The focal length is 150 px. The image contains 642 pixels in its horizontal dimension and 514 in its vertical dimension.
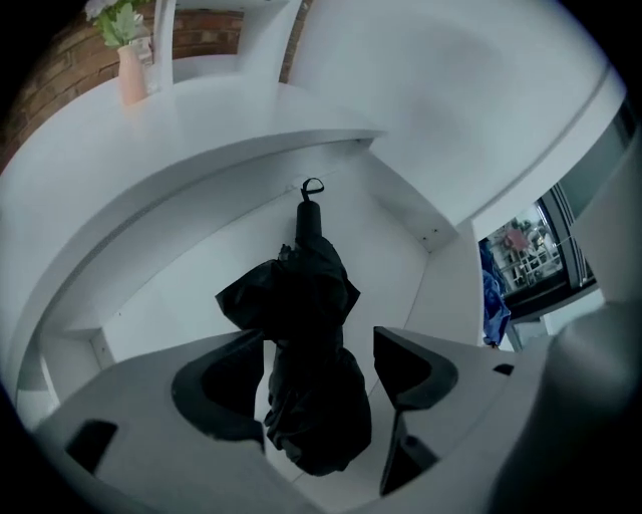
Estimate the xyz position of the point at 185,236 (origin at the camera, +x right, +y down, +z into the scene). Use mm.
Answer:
(-193, -29, 173)

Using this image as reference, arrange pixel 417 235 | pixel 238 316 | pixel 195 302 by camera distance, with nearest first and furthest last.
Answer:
pixel 238 316 < pixel 195 302 < pixel 417 235

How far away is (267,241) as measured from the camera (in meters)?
0.23

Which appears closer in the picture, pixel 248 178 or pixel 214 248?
pixel 248 178

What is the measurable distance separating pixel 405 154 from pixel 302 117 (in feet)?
1.35

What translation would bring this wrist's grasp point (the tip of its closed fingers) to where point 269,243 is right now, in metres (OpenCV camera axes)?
(-0.088, -0.075, 0.122)

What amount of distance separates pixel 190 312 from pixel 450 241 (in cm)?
47.4

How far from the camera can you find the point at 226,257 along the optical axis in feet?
0.68

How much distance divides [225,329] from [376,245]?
0.919 feet

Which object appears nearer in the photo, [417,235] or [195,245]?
[195,245]

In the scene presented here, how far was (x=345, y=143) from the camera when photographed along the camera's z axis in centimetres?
25.9

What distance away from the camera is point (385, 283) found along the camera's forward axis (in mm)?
249

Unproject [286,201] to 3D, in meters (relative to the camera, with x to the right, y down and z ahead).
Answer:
(-0.063, -0.103, 0.267)

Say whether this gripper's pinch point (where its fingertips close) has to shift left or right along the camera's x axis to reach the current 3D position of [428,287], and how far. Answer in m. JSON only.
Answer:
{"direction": "right", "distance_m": 0.193}

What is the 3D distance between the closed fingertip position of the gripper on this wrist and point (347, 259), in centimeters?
14.9

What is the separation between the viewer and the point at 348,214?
0.28 m

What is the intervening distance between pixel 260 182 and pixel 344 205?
0.517ft

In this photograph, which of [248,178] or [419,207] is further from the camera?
[419,207]

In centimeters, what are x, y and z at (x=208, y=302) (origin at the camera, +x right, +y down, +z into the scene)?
(-15.6, 6.4, 17.9)

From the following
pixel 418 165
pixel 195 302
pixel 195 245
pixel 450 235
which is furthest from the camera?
pixel 418 165

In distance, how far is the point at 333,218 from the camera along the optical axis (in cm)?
26.5

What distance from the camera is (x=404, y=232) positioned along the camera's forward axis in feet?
0.99

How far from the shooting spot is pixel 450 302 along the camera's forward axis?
0.18 m

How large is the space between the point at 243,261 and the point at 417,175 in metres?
0.55

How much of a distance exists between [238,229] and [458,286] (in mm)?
356

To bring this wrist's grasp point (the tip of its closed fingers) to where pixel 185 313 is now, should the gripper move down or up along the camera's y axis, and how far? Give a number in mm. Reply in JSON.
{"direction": "down", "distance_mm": 27}

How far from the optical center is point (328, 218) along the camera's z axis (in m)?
0.26
